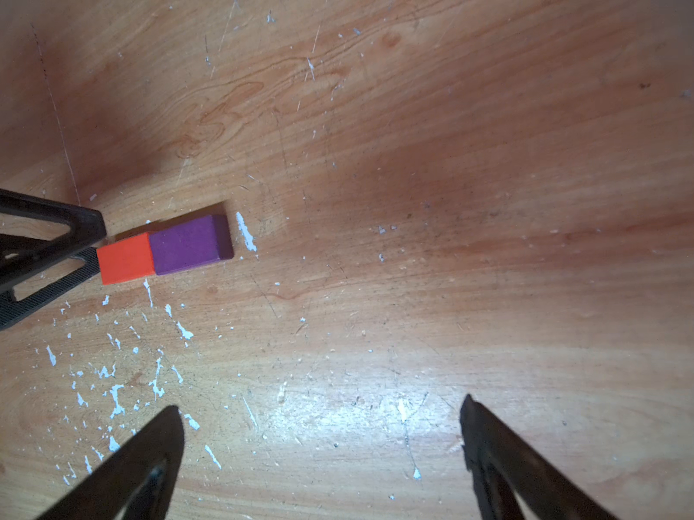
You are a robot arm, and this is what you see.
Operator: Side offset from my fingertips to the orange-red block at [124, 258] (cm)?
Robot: Left 15.2 centimeters
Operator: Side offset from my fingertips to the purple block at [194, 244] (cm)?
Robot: Left 8.8 centimeters
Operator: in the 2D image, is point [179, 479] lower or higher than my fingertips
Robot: Lower
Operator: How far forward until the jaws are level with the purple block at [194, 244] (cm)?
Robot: Approx. 11.5 centimeters
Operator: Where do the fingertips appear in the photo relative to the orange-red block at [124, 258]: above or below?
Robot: Below
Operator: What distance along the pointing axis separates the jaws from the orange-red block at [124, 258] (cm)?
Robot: Approx. 13.3 centimeters
